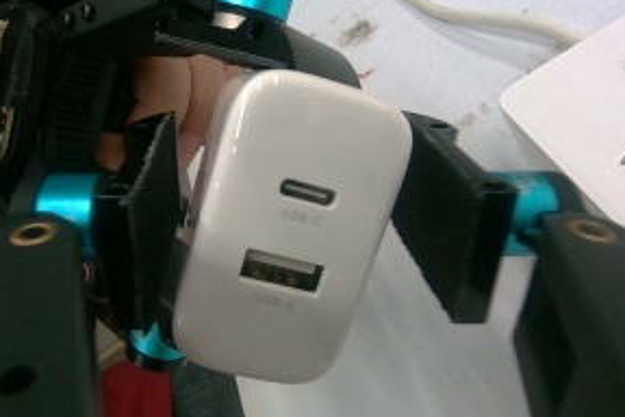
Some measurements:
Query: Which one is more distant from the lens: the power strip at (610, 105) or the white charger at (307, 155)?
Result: the power strip
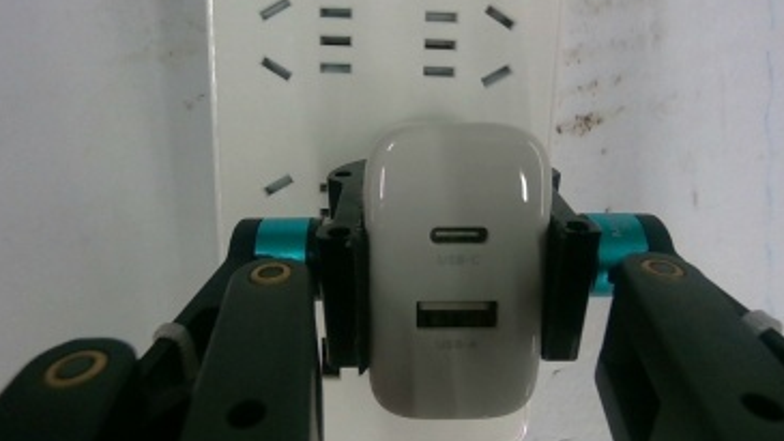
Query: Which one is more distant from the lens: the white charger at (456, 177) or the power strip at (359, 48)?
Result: the power strip
